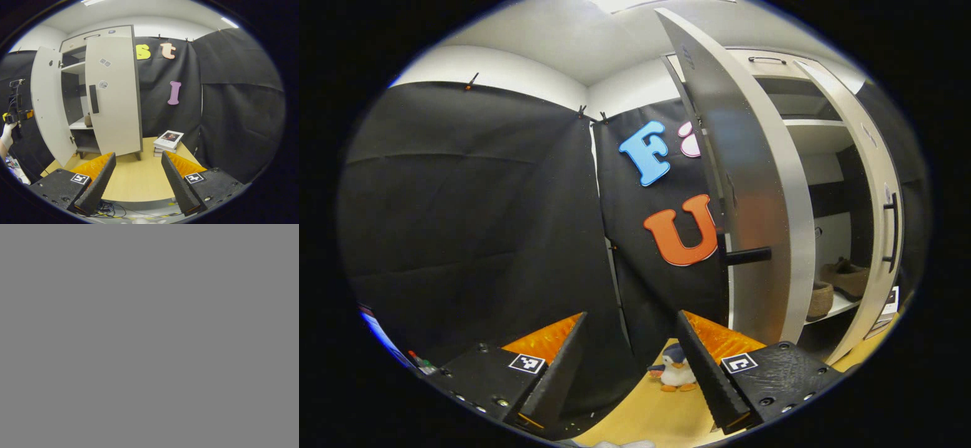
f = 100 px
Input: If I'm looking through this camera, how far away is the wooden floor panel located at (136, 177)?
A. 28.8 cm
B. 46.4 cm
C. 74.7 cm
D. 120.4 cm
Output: B. 46.4 cm
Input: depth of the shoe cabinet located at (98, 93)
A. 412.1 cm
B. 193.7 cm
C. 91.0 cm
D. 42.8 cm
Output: D. 42.8 cm
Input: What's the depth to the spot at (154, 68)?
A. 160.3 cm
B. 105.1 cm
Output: B. 105.1 cm
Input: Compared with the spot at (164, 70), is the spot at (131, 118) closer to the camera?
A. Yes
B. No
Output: A. Yes
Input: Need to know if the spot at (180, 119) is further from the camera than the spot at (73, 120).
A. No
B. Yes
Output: B. Yes
